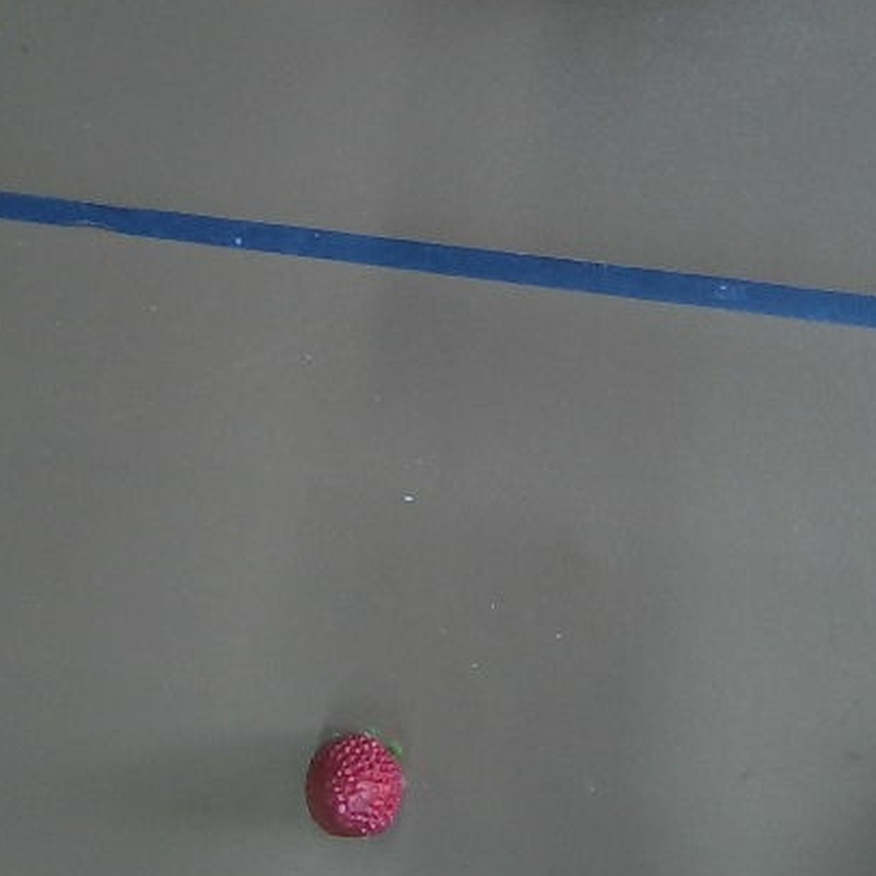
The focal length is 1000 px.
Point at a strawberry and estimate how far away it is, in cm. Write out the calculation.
Position in the image: (352, 771)
Endpoints: (307, 785), (402, 785)
Span in the image = 402 - 307 = 95 px
Physical span ≈ 3.0 cm
Distance from the camera = focal length * physical span / span in the image = 1000 * 3.0 / 95 = 31.6 cm
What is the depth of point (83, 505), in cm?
35.3
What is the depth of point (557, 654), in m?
0.33
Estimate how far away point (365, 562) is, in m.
0.34
